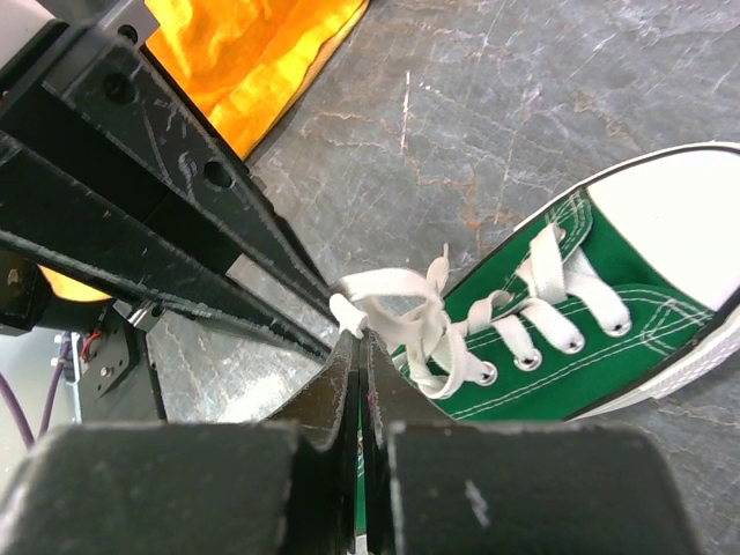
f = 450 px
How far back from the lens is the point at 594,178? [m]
0.198 m

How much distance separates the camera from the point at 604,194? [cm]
18.6 cm

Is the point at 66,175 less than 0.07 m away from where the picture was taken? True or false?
false

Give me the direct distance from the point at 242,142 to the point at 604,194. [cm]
30.1 cm

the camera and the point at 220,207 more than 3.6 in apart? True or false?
true

